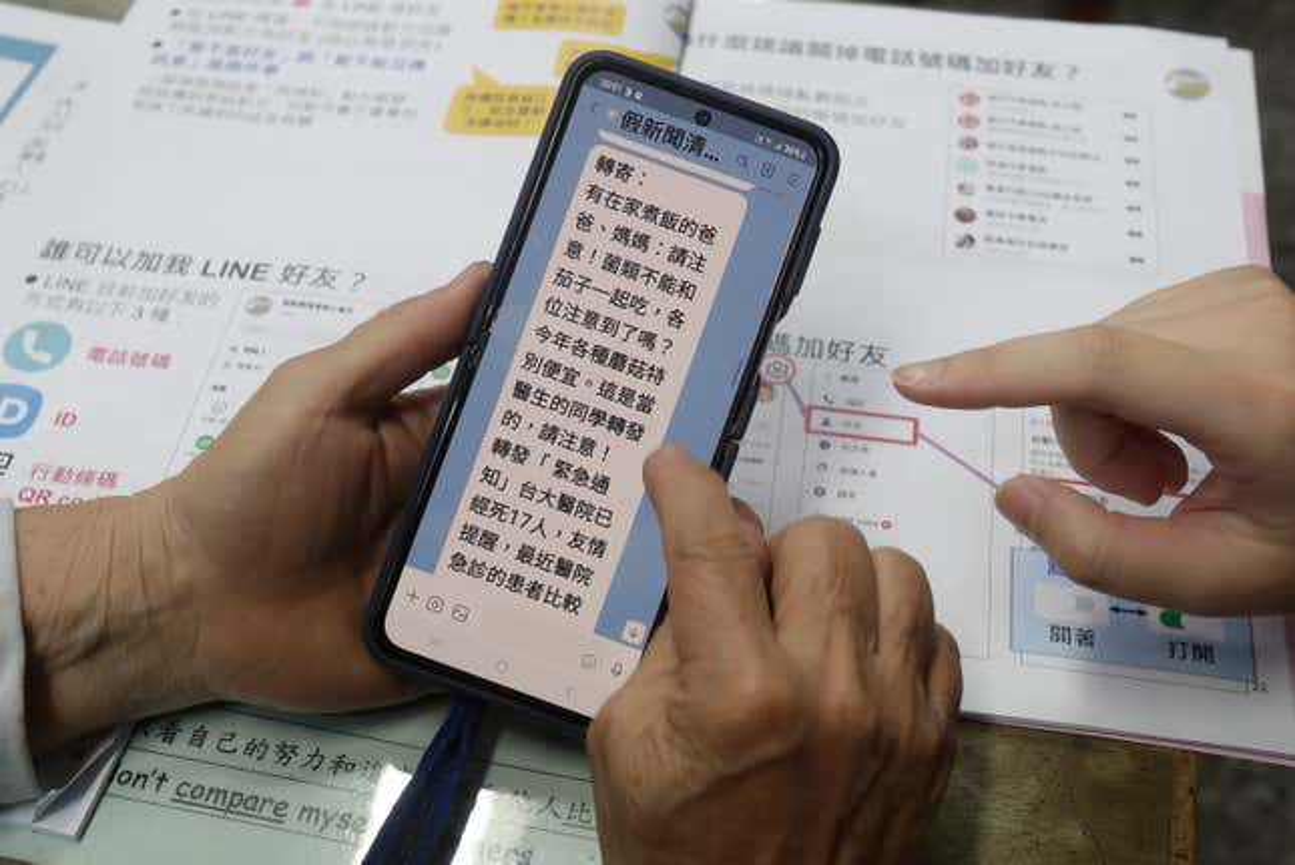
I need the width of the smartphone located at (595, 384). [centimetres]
7.5 centimetres
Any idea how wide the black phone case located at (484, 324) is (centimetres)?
7.6 centimetres
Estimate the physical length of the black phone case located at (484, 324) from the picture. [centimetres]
17.2 centimetres
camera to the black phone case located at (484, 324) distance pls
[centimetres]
40.0 centimetres
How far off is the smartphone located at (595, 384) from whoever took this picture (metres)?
0.397 metres
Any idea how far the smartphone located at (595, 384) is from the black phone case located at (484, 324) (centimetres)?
3.3 centimetres
